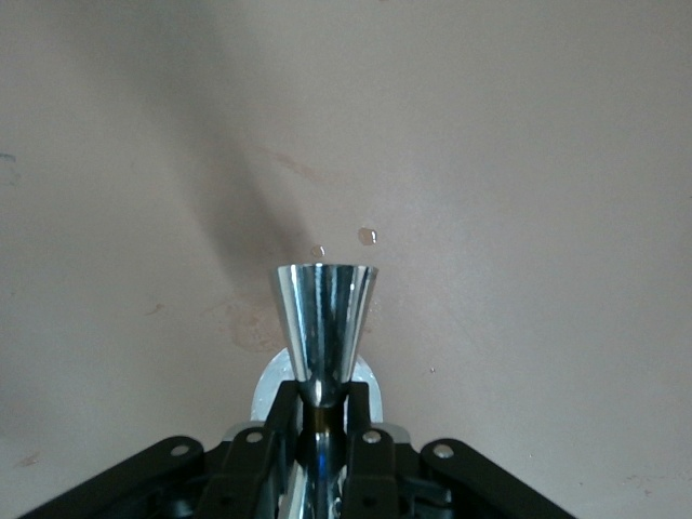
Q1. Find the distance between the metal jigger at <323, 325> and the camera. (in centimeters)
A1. 14 centimeters

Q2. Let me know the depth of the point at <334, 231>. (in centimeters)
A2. 36 centimeters

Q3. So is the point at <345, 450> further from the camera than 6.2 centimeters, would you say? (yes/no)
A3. Yes

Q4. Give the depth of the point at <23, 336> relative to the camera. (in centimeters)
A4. 38 centimeters

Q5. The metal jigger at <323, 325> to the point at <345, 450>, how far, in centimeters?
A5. 4 centimeters

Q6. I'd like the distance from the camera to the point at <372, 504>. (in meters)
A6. 0.09 meters

